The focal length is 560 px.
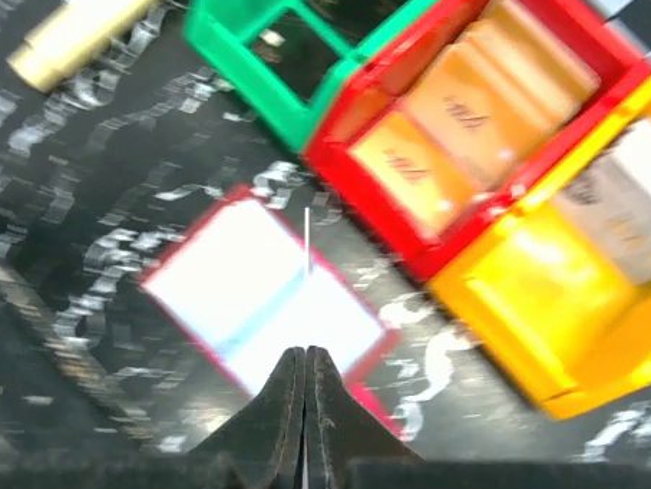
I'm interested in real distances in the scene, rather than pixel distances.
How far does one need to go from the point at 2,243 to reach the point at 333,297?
0.808 feet

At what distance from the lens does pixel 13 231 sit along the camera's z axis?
407 mm

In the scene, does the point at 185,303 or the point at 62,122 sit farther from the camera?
the point at 62,122

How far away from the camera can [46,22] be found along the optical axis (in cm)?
44.0

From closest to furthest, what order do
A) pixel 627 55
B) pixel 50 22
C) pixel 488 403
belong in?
pixel 627 55, pixel 488 403, pixel 50 22

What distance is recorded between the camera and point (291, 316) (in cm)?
38.5

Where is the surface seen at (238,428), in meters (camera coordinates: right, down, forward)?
(-0.014, 0.030, 0.089)

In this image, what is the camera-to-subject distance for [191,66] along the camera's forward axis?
432mm

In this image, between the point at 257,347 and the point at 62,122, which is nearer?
the point at 257,347

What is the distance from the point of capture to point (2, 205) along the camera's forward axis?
41.1cm

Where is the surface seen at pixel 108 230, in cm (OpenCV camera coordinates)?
(-15.8, -1.0, 40.7)

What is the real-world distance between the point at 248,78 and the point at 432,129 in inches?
5.26

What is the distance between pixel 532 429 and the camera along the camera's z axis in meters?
0.376

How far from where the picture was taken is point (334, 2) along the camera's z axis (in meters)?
0.426

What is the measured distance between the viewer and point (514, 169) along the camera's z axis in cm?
39.2

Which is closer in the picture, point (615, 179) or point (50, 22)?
point (615, 179)

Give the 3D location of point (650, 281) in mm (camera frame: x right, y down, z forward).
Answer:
(226, 26, 392)

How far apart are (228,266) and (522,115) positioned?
22.2 centimetres

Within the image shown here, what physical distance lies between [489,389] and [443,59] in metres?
0.228

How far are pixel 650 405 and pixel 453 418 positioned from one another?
0.134 m

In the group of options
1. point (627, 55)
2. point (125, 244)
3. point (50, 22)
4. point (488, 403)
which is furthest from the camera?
point (50, 22)

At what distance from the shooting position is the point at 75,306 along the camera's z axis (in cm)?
39.6
